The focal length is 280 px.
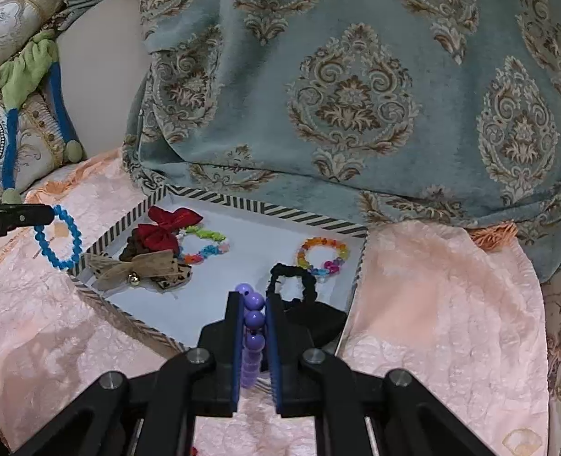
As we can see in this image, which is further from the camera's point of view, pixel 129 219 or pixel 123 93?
pixel 123 93

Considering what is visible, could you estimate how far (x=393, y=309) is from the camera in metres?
0.29

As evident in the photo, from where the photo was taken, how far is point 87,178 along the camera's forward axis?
519 mm

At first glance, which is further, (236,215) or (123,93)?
(123,93)

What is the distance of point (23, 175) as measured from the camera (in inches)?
21.62

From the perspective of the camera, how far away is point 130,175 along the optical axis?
518mm

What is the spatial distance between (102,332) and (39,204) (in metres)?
0.16

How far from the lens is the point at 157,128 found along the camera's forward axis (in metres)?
0.50

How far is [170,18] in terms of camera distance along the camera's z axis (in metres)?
0.40

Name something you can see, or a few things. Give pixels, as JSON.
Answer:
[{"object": "purple bead bracelet", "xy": [253, 330]}]

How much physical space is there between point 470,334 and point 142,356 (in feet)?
1.18

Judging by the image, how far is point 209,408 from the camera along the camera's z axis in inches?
2.41

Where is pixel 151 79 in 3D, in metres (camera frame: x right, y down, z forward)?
(-0.254, -0.304, 0.466)

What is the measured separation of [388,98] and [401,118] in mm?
35

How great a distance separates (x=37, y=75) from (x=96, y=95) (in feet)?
0.94

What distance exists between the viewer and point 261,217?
15.62 inches

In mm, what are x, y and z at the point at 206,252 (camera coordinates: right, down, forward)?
(-95, 32, 351)

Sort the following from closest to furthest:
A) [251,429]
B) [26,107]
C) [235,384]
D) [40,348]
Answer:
[235,384] → [251,429] → [40,348] → [26,107]
